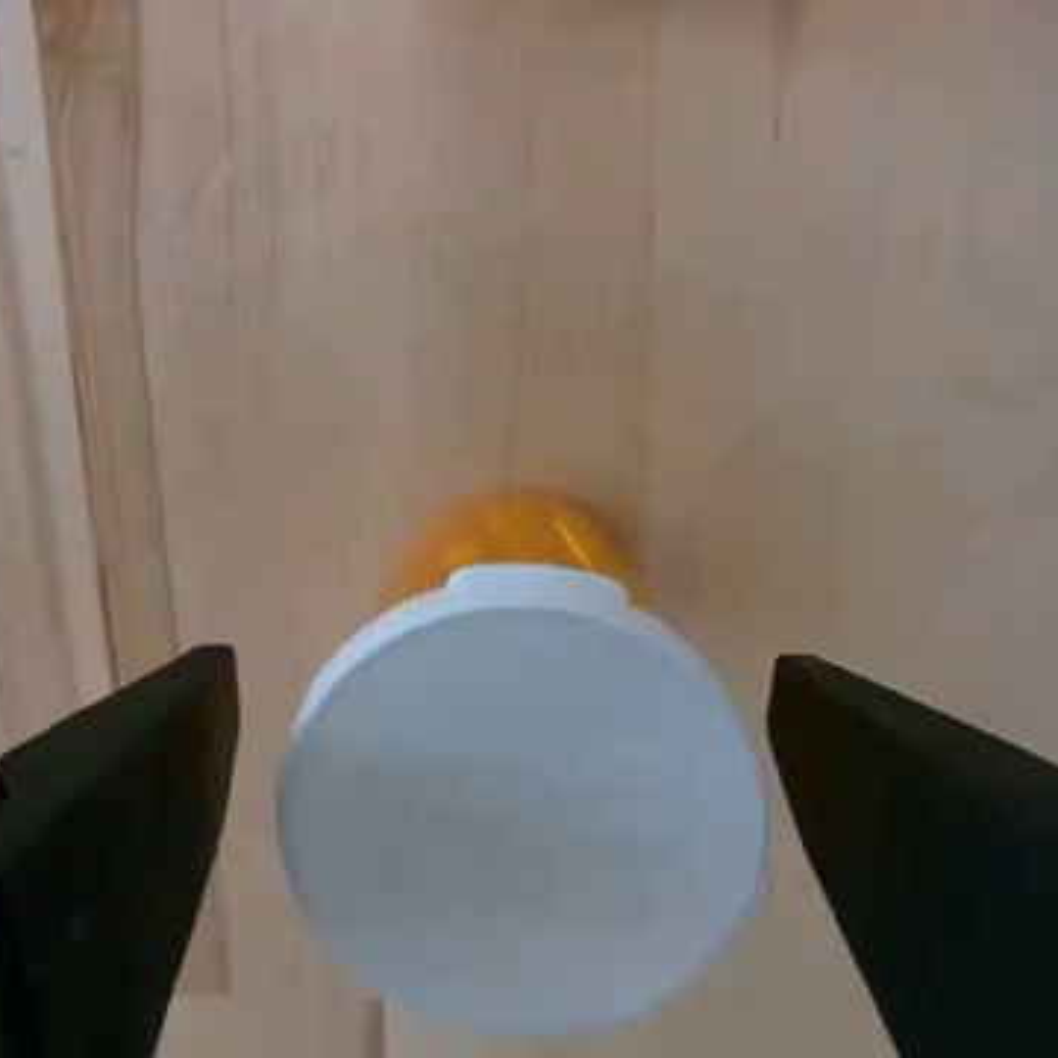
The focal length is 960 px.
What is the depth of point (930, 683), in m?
0.150
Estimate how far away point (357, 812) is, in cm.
9.2
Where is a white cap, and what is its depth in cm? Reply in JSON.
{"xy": [521, 812], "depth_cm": 9.0}
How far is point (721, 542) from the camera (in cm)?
14.7
